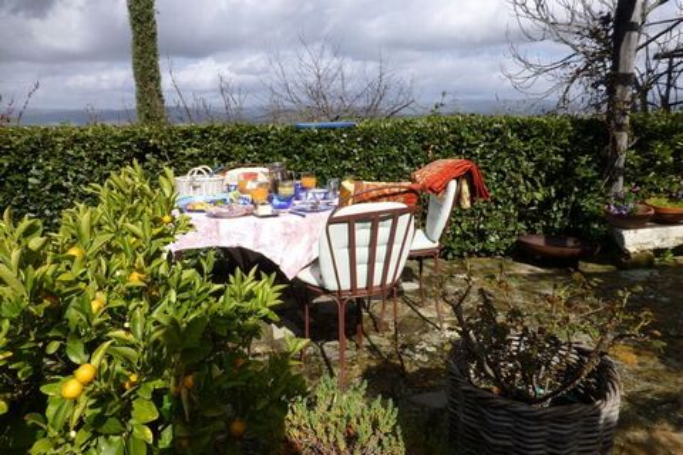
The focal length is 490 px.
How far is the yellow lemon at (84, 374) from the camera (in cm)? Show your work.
Edges: (93, 364), (79, 382)
Real size ≈ 3.6 cm
Size in the image = √((93 − 79)² + (382 − 364)²) = 23 px
Depth = focal length × real size ÷ size in the image = 490 × 3.6 ÷ 23 = 76.7 cm
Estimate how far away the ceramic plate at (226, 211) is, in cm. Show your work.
Edges: (206, 212), (253, 209)
Real size ≈ 30.2 cm
Size in the image = √((253 − 206)² + (212 − 209)²) = 47 px
Depth = focal length × real size ÷ size in the image = 490 × 30.2 ÷ 47 = 314.9 cm
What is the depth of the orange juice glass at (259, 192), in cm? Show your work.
Edges: (260, 183), (260, 204)
Real size ≈ 13.6 cm
Size in the image = 204 − 183 = 21 px
Depth = focal length × real size ÷ size in the image = 490 × 13.6 ÷ 21 = 317.3 cm
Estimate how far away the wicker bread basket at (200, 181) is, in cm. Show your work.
Edges: (175, 183), (224, 178)
Real size ≈ 37.1 cm
Size in the image = √((224 − 175)² + (183 − 178)²) = 49 px
Depth = focal length × real size ÷ size in the image = 490 × 37.1 ÷ 49 = 371.0 cm
